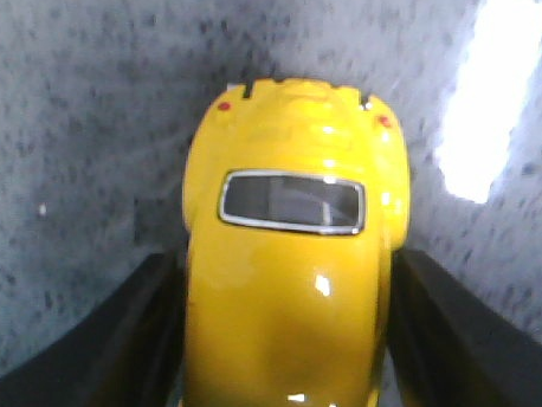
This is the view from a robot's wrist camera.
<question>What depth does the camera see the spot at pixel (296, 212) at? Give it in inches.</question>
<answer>4.0</answer>
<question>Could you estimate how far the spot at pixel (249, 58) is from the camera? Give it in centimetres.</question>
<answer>13.1</answer>
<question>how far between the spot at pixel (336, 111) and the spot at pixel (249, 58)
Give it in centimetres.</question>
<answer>3.1</answer>
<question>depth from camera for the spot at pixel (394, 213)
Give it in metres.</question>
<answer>0.115</answer>
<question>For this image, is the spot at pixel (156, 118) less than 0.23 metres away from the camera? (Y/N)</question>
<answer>Y</answer>
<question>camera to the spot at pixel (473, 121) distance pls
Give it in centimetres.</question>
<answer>12.8</answer>
